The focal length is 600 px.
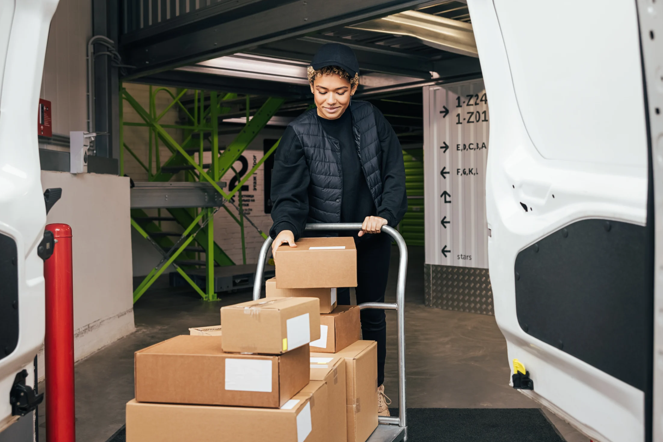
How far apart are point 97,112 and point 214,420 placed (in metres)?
4.39

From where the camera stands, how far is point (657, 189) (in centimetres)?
93

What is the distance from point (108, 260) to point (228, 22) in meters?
2.23

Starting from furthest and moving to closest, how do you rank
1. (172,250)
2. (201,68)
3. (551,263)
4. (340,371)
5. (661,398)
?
(172,250) → (201,68) → (340,371) → (551,263) → (661,398)

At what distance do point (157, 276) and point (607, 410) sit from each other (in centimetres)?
617

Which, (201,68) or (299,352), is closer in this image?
(299,352)

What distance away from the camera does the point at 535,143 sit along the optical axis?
4.67 ft

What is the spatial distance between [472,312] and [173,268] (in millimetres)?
4546

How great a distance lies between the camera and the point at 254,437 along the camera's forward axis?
1.66 meters

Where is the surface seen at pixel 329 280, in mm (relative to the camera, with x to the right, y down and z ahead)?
(-6, 211, 2127)

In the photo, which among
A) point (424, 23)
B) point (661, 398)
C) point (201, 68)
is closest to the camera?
point (661, 398)

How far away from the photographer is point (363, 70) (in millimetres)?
6626

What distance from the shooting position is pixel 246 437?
65.5 inches

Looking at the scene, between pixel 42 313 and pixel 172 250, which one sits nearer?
pixel 42 313

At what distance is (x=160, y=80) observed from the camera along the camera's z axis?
628cm

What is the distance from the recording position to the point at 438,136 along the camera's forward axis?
622cm

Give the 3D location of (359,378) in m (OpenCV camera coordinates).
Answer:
(0.11, 0.59, 2.25)

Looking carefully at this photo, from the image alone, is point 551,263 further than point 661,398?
Yes

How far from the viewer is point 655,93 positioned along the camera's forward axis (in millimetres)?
924

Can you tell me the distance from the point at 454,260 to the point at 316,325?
14.5 feet

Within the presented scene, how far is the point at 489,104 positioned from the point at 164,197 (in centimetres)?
541

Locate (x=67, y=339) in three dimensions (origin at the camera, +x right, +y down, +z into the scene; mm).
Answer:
(-1202, 540, 2792)

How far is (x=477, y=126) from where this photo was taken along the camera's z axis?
5.89 m
